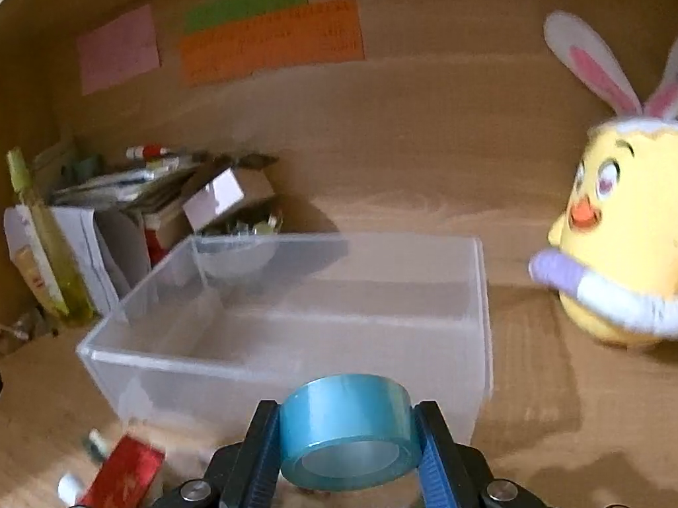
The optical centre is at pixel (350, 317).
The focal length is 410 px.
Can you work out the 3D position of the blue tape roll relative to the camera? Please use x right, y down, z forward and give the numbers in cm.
(0.1, 2.9, 9.5)

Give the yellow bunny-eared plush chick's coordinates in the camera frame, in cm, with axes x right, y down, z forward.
(19.4, -6.2, 21.1)

